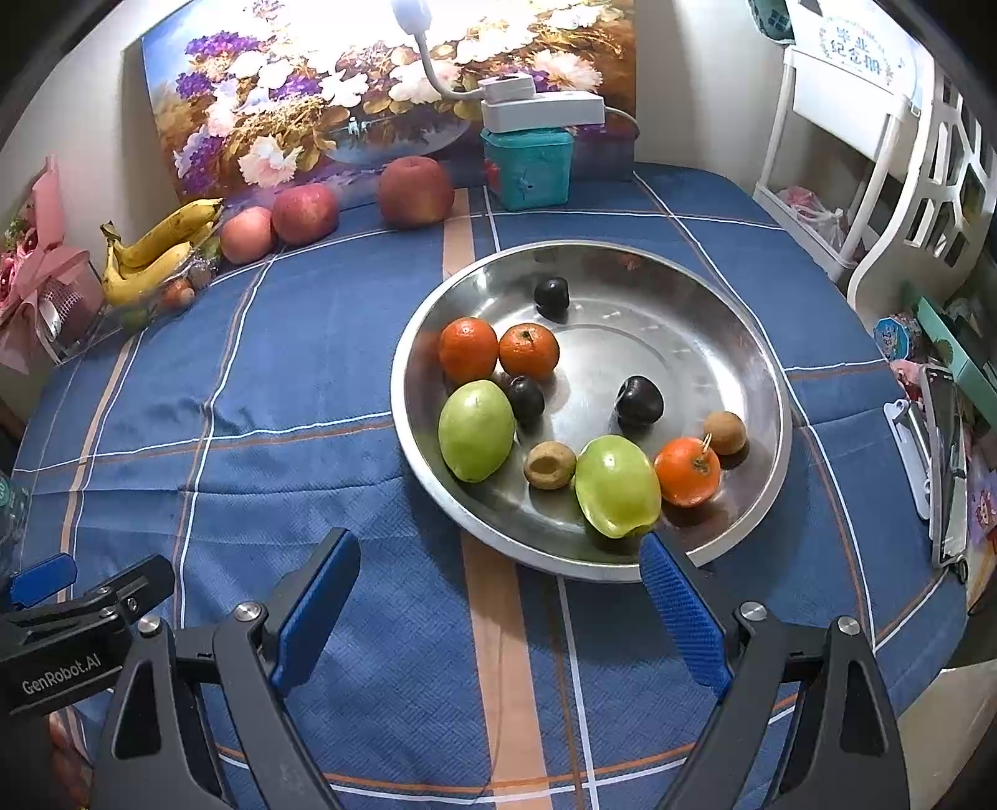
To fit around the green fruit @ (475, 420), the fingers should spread 3.9 centimetres.
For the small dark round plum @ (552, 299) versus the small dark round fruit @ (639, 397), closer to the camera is the small dark round fruit.
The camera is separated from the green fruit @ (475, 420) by 18.5 centimetres.
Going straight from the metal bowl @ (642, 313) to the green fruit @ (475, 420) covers 16.3 centimetres.
